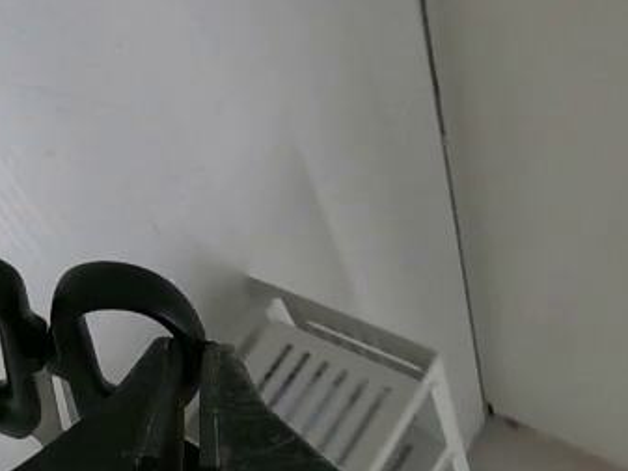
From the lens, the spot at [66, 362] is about 0.14 metres away.
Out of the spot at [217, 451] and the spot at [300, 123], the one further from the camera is the spot at [300, 123].
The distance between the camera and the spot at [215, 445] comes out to 0.09 metres.
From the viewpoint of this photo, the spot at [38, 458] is 0.08 metres away.
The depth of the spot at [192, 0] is 0.35 metres.
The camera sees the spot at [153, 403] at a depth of 0.10 metres.
